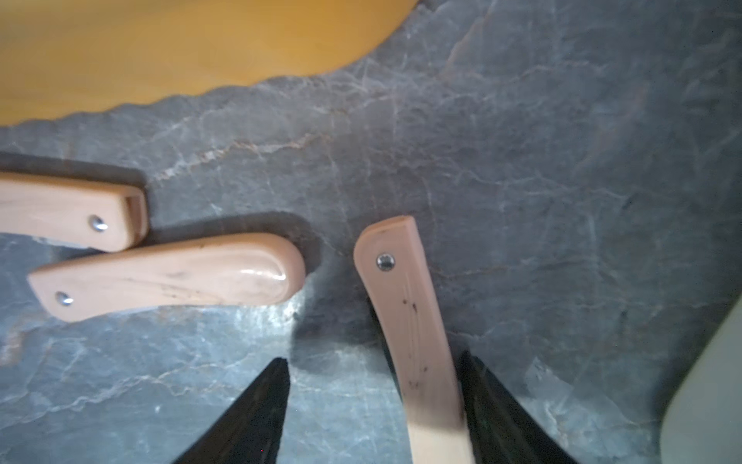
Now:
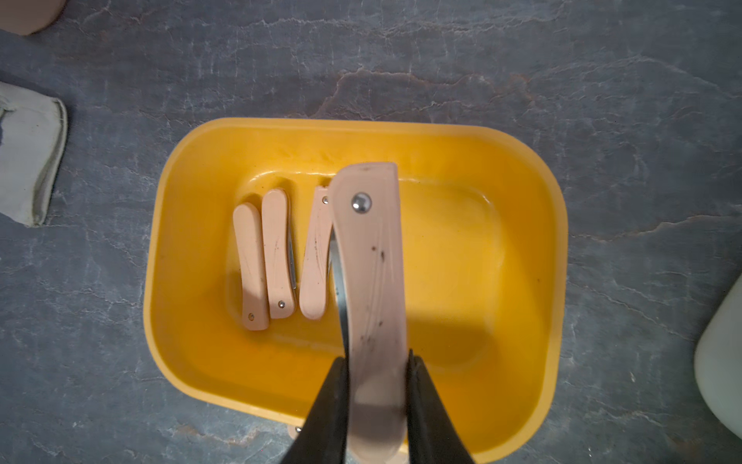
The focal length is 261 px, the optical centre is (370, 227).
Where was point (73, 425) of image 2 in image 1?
out of view
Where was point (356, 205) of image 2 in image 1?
moved
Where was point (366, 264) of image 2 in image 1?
moved
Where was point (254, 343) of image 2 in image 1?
out of view
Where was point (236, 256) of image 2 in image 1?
out of view
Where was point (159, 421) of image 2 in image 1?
out of view
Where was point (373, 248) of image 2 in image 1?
moved
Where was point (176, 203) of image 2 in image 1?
out of view
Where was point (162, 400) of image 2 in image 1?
out of view
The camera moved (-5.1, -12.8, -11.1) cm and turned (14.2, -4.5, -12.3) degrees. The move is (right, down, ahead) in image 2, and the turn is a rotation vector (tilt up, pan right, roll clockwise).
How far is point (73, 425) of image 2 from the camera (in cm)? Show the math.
Match in image 1: out of view, so can't triangulate
Estimated depth ≈ 25.6 cm
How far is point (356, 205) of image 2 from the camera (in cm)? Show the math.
Match in image 1: it moved, so can't triangulate
Estimated depth ≈ 8.1 cm
